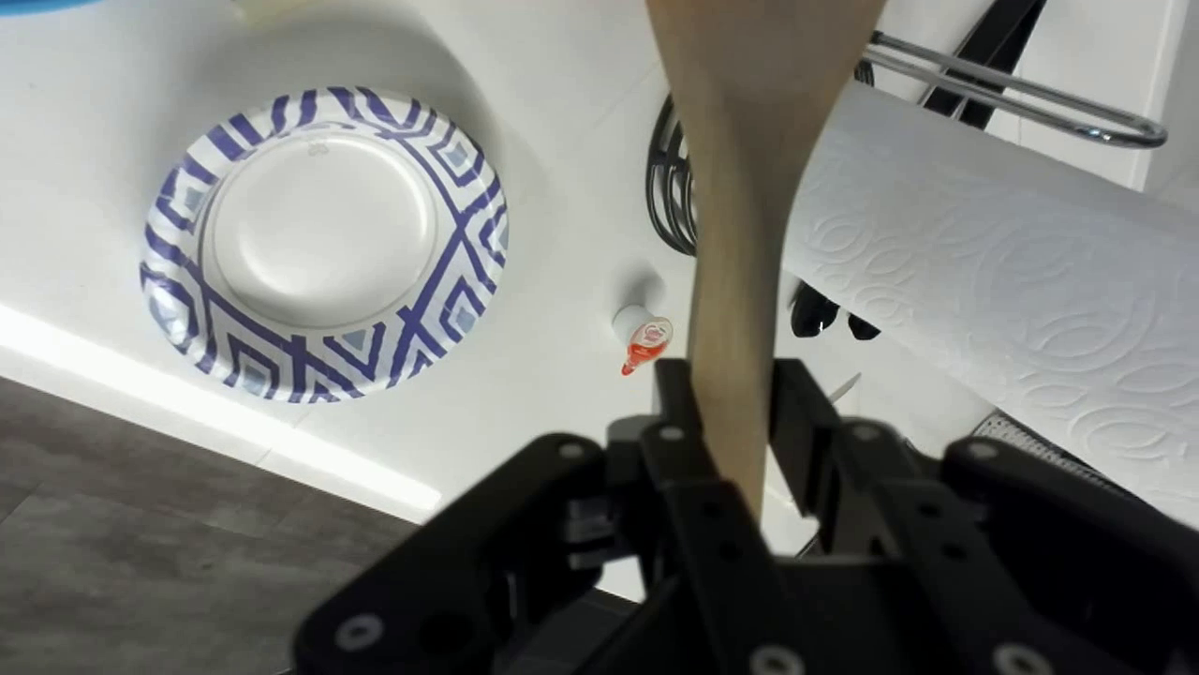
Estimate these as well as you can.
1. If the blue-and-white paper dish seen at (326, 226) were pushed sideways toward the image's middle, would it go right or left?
Right.
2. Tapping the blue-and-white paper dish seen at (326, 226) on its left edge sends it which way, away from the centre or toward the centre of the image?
Toward the centre.
